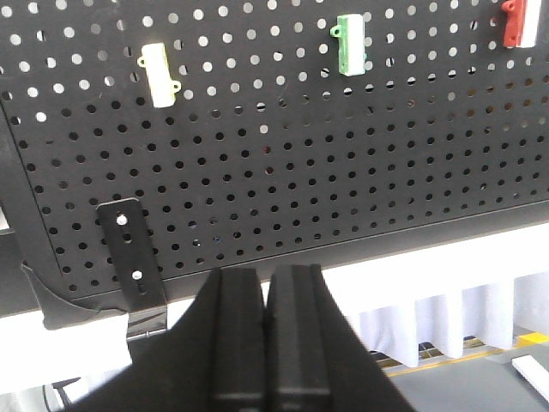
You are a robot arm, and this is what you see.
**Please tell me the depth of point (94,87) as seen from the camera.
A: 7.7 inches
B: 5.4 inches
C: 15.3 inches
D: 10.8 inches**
D

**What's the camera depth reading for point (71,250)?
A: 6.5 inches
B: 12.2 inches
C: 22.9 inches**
B

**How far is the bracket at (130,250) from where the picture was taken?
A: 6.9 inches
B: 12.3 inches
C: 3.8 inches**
B

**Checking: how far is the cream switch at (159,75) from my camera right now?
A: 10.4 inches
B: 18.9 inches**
A

